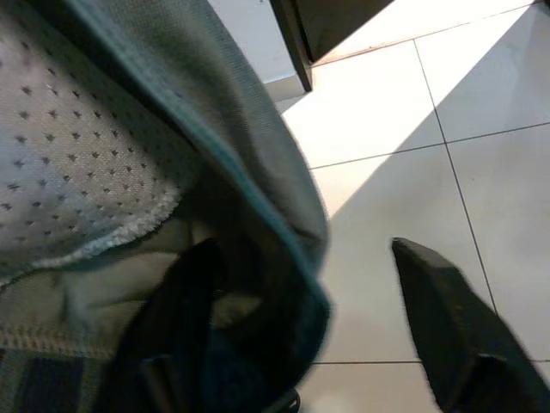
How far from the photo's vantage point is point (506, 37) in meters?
0.95

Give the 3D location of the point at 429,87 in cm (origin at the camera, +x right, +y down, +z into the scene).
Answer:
(43.6, -32.5, 97.6)

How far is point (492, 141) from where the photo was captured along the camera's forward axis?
0.85 m

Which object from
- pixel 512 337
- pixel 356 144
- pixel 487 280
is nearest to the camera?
pixel 512 337

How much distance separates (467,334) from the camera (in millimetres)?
72

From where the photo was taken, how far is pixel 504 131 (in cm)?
84.7

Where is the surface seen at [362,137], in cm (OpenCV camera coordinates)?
(24.9, -18.6, 99.1)

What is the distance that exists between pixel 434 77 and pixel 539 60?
244mm

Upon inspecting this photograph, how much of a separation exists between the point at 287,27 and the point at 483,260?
0.78 metres

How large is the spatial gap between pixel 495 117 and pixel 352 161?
36.7 centimetres

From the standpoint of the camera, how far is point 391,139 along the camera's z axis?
951 millimetres

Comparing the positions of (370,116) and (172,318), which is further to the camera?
(370,116)

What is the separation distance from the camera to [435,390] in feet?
0.27

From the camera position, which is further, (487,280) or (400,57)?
(400,57)

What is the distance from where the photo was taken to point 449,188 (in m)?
0.84

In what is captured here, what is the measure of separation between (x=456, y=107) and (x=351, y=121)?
0.28 meters

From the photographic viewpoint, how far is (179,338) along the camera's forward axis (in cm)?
7.5
